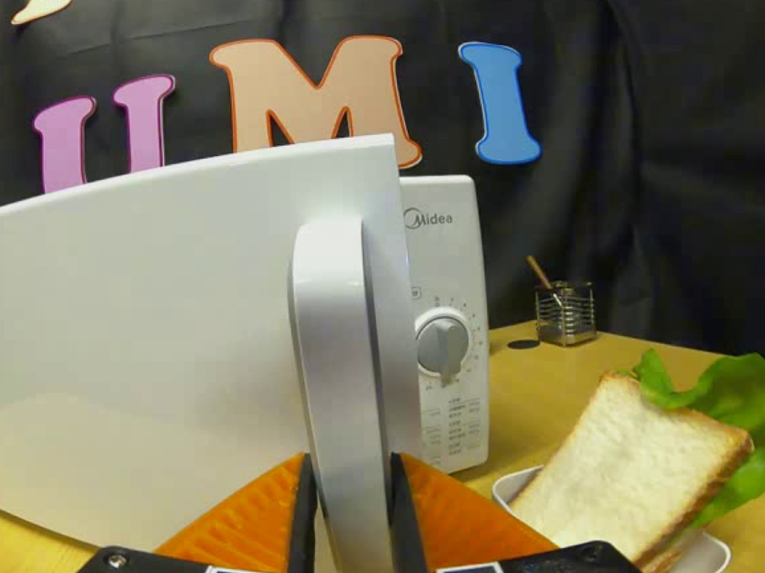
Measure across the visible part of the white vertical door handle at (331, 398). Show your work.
Physical size: about 2.0 cm
Endpoints: (303, 401), (379, 394)
Size in pixels = sqrt((379 - 303)^2 + (401 - 394)^2) = 76 px
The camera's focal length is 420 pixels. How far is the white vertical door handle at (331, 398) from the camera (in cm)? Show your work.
Distance = focal length * physical size / size in pixels = 420 * 2.0 / 76 = 11.1 cm
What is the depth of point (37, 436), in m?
0.141
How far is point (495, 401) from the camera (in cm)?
42.1
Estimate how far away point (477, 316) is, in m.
0.259
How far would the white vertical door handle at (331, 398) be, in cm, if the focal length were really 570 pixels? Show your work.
Distance = focal length * physical size / size in pixels = 570 * 2.0 / 76 = 15.0 cm
